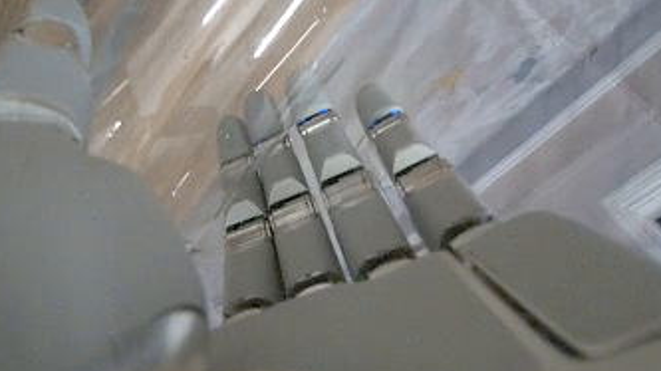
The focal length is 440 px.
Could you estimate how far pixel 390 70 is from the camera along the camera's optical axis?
1.497ft

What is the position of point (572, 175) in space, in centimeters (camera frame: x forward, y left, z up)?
(39.5, -18.9, 0.8)

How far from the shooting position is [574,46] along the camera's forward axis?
1.268 feet

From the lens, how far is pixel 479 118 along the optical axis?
1.382 ft

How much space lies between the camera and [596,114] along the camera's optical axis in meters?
0.384

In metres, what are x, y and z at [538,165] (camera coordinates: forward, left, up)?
(0.403, -0.168, 0.016)

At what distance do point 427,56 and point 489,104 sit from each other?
2.74 inches

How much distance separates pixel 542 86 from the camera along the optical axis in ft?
1.306

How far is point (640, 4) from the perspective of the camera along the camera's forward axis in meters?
0.368

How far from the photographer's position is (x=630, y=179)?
1.244ft

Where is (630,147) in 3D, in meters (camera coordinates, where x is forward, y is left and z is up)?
(0.377, -0.220, 0.027)

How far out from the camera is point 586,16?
38.2 cm

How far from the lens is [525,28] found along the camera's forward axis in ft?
1.318
